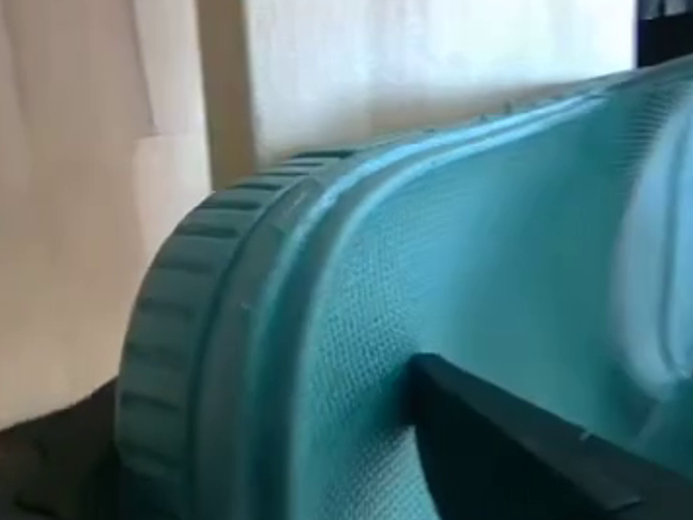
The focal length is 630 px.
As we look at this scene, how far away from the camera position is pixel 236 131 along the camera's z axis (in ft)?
0.346

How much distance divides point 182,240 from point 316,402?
0.027 meters

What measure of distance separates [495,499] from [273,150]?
0.063 meters

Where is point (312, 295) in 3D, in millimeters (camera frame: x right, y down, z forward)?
(-4, 4, 75)

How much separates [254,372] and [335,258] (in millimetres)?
18

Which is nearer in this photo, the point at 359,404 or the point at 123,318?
the point at 359,404

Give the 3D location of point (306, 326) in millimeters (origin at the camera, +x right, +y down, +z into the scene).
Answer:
(-5, 8, 74)

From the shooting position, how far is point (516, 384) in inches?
5.45

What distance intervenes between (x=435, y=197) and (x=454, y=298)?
0.064 feet

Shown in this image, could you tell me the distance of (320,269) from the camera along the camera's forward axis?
77mm

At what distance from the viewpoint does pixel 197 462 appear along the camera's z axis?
0.226 ft

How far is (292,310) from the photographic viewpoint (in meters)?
0.074

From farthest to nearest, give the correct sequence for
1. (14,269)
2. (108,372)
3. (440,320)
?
(108,372) → (14,269) → (440,320)

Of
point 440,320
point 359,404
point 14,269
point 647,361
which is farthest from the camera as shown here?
point 14,269

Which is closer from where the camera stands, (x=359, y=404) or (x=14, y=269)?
(x=359, y=404)

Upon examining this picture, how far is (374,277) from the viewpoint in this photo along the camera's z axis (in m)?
0.093

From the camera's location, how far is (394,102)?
13.4cm

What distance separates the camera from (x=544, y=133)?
0.134 m

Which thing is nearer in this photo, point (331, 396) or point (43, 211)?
point (331, 396)

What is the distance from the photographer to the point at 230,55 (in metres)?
0.103

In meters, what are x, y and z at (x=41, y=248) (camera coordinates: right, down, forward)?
(-0.114, -0.005, 0.223)

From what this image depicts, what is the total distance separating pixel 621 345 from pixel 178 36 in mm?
207

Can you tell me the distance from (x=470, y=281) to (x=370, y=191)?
0.041 metres
